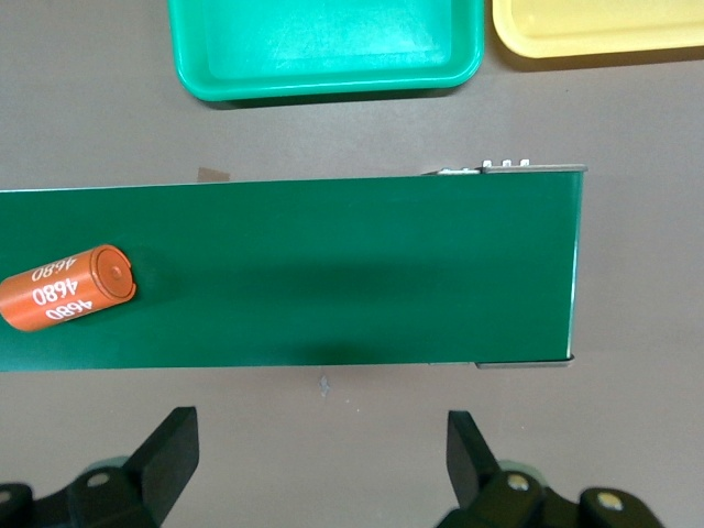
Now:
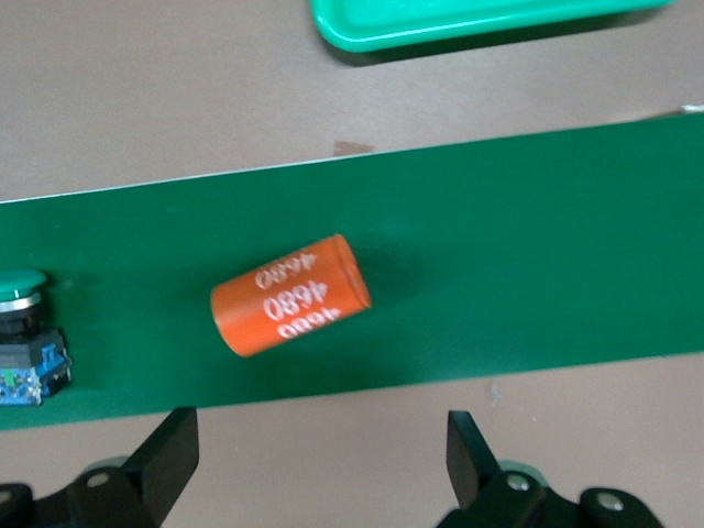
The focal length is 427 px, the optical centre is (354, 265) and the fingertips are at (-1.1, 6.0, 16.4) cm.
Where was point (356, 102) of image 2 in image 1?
[216, 138]
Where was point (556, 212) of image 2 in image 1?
[336, 241]
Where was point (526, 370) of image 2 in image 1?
[303, 364]
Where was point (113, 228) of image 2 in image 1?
out of view
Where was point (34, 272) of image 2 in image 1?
out of view
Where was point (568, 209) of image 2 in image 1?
[346, 239]
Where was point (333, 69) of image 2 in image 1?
[198, 110]
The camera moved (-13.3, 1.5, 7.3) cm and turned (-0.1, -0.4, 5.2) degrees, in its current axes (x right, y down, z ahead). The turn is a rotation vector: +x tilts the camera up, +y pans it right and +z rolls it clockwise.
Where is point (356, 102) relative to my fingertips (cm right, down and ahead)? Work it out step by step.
In image 1: (216, 138)
Lens distortion: small
Corrected for the turn = (216, 138) rotated by (0.1, 0.4, -5.2) degrees = (208, 150)
Parallax in x = 208 - 356 = -148 px
Pixels from centre = 208 - 354 = -146 px
Depth = (focal length * move right - pixels from centre * move ahead) / parallax = (427 * (-13.3) - (-146) * 7.3) / (-148) = (-5679.1 - (-1065.8)) / (-148) = -4613.3 / (-148) = 31.2 cm
Right of the camera = (x - centre x) * depth / focal length = (356 - 354) * 31.2 / 427 = 0.1 cm
Down from the camera = (y - centre y) * depth / focal length = (102 - 265) * 31.2 / 427 = -11.9 cm
From the fingertips = (right, down, depth) - fingertips = (0.1, -11.9, 31.2) - (-1.1, 6.0, 16.4) = (1.2, -17.9, 14.8) cm
If I closed now, would that point be between the fingertips? no
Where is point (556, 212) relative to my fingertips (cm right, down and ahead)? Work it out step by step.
In image 1: (336, 241)
Lens distortion: small
Corrected for the turn = (336, 241) rotated by (0.1, 0.4, -5.2) degrees = (337, 242)
Parallax in x = 337 - 556 = -219 px
Pixels from centre = 337 - 354 = -17 px
Depth = (focal length * move right - pixels from centre * move ahead) / parallax = (427 * (-13.3) - (-17) * 7.3) / (-219) = (-5679.1 - (-124.1)) / (-219) = -5555 / (-219) = 25.4 cm
Right of the camera = (x - centre x) * depth / focal length = (556 - 354) * 25.4 / 427 = 12.0 cm
Down from the camera = (y - centre y) * depth / focal length = (212 - 265) * 25.4 / 427 = -3.2 cm
From the fingertips = (right, down, depth) - fingertips = (12.0, -3.2, 25.4) - (-1.1, 6.0, 16.4) = (13.1, -9.2, 9.0) cm
If I closed now, would that point be between the fingertips? no
